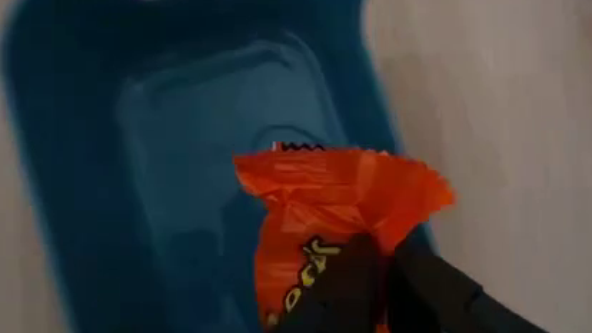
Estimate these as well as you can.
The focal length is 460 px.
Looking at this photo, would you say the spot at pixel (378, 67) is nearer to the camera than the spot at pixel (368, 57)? No
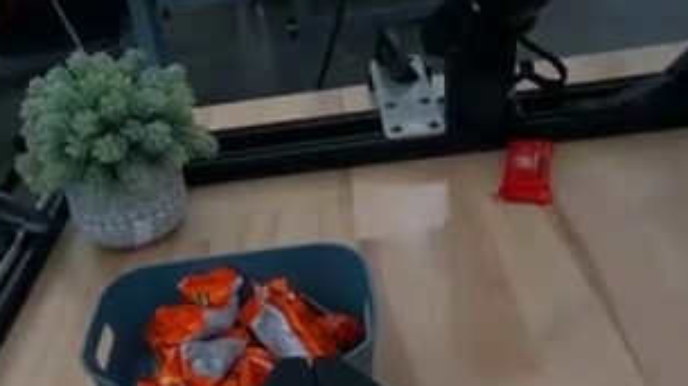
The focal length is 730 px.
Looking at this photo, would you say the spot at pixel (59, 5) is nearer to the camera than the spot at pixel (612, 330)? No
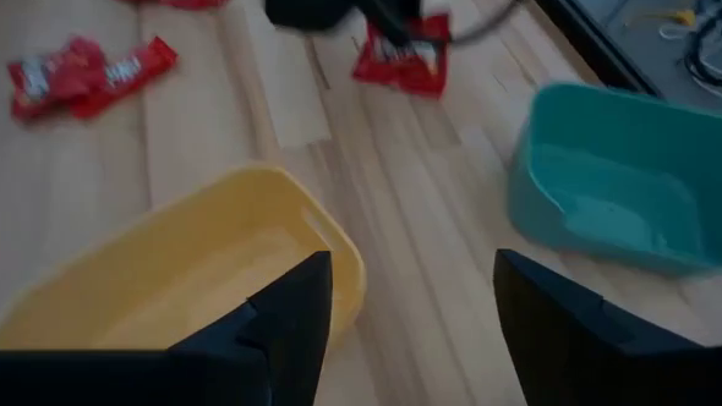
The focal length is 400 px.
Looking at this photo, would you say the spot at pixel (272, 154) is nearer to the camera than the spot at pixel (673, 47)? Yes
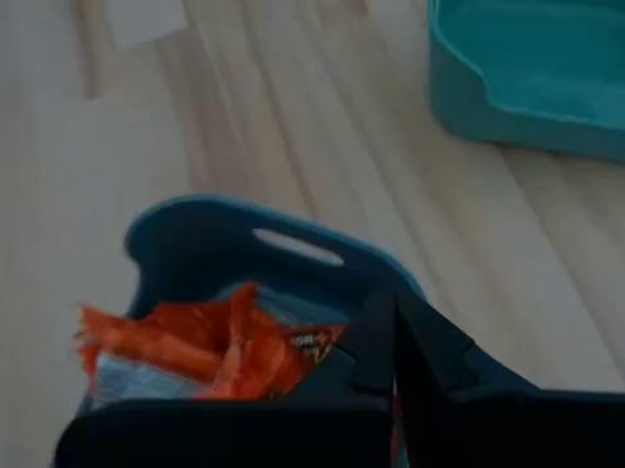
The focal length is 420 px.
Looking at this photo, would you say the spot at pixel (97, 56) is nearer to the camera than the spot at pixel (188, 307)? No
